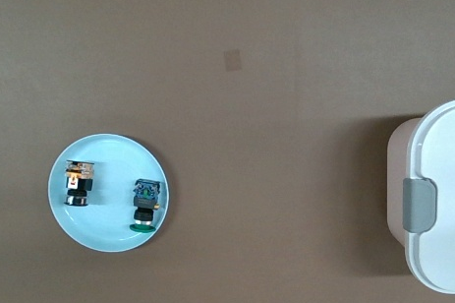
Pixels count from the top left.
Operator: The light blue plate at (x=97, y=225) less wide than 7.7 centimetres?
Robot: No.
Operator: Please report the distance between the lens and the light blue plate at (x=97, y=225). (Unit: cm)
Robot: 60.7 centimetres.
